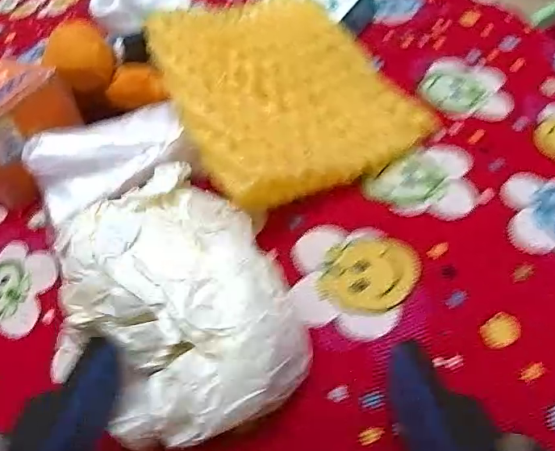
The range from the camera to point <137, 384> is 10.6 centimetres.
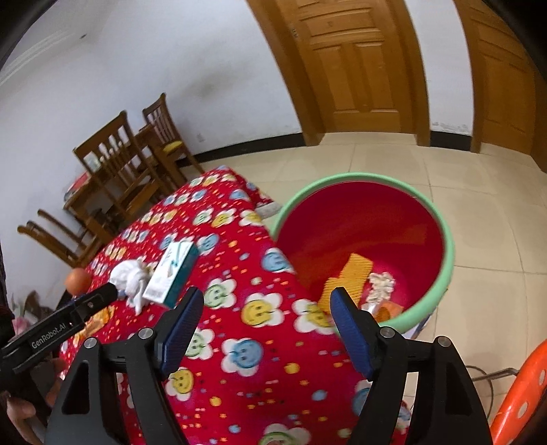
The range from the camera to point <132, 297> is 24.6 centimetres.
